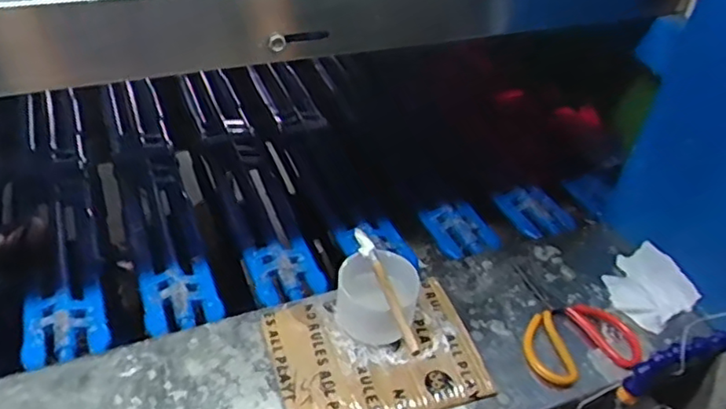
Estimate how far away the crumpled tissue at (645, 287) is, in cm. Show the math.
Edge pixels: (617, 255), (671, 318)
Actual size across the view ~ 11.0 cm
Size in pixels = sqrt((671 - 617)**2 + (318 - 255)**2) = 83 px
Focal length ~ 610 px
Distance = focal length * actual size / size in pixels = 610 * 11.0 / 83 = 80.8 cm
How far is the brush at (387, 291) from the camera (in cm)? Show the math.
Edge pixels: (356, 228), (418, 351)
Actual size across the view ~ 15.1 cm
Size in pixels = sqrt((418 - 356)**2 + (351 - 228)**2) = 138 px
Distance = focal length * actual size / size in pixels = 610 * 15.1 / 138 = 66.7 cm
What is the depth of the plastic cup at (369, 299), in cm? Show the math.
Edge pixels: (377, 249), (377, 345)
Actual size across the view ~ 11.1 cm
Size in pixels = 345 - 249 = 96 px
Distance = focal length * actual size / size in pixels = 610 * 11.1 / 96 = 70.5 cm
